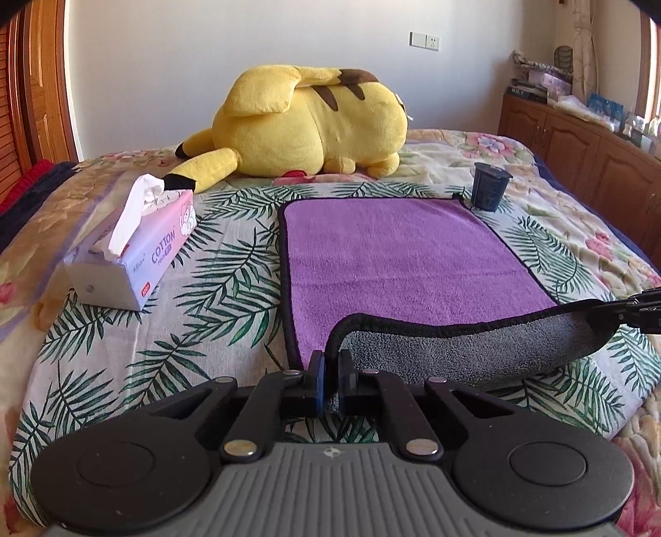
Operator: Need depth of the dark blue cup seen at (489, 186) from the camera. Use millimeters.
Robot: about 419 mm
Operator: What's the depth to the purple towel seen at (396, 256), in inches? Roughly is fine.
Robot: about 12 in
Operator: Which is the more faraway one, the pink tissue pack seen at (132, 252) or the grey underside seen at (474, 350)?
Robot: the pink tissue pack
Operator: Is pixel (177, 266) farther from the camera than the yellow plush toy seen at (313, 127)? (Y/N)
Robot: N
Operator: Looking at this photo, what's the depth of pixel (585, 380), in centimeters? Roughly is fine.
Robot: about 19 cm
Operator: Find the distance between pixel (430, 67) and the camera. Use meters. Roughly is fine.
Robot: about 1.27 m
